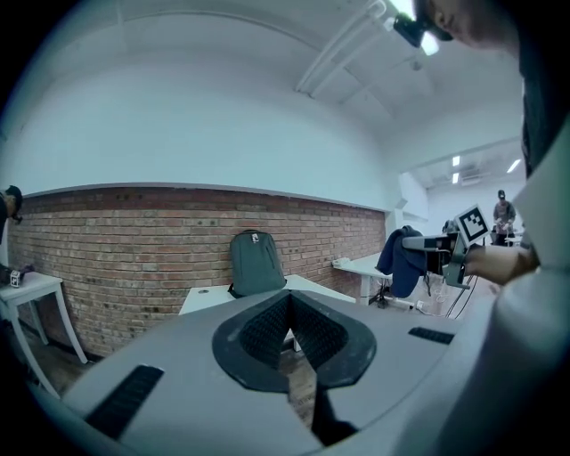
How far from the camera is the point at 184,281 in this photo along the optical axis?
2.362 ft

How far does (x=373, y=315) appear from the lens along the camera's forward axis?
0.210 feet

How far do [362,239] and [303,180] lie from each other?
3.739 ft

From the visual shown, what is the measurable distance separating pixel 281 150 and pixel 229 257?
89.6cm

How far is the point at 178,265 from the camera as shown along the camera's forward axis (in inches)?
28.14

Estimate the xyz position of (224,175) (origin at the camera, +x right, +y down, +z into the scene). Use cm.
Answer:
(-38.8, -31.8, 77.0)

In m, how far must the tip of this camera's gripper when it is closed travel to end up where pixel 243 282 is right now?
0.638

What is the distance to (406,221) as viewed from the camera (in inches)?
90.36

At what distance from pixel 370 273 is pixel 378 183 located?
1.430m

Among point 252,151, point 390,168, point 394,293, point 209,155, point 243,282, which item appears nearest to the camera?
point 394,293

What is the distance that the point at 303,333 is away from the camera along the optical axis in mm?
85

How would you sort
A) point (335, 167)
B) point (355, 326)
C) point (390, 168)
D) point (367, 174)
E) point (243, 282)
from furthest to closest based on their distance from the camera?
point (390, 168) → point (367, 174) → point (335, 167) → point (243, 282) → point (355, 326)

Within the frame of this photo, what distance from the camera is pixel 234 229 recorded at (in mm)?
916

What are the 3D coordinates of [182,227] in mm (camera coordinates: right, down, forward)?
(-686, 7, 751)

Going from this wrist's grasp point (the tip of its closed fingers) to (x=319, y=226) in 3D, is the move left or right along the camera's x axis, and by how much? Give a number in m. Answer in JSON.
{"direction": "right", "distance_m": 0.306}

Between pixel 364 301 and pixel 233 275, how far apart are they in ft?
3.791

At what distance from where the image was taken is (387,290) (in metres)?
1.864

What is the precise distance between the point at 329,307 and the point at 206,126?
43.41 inches

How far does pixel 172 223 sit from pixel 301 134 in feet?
4.064

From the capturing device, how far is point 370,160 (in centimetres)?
165.4

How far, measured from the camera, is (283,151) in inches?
38.26

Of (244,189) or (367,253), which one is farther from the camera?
(367,253)

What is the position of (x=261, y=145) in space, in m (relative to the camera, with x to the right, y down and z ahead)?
(-0.185, -0.590, 0.883)

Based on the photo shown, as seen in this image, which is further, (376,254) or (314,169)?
(376,254)

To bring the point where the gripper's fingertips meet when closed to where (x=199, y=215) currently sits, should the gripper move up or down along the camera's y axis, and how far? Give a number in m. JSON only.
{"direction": "up", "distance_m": 0.124}

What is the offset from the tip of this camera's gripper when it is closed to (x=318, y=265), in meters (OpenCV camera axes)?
(0.292, 0.322, 1.118)
